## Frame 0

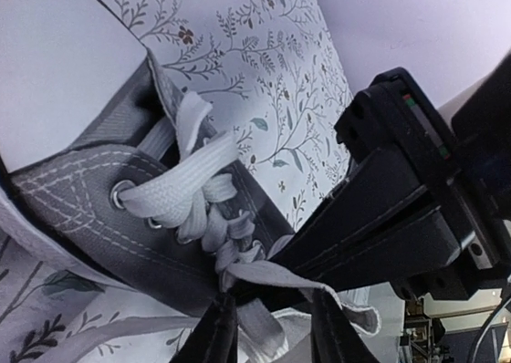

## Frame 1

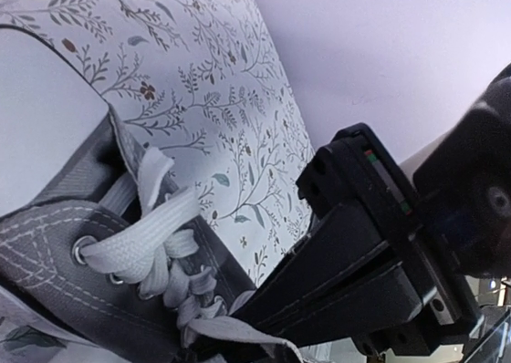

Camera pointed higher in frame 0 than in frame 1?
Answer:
no
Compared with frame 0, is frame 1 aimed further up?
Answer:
yes
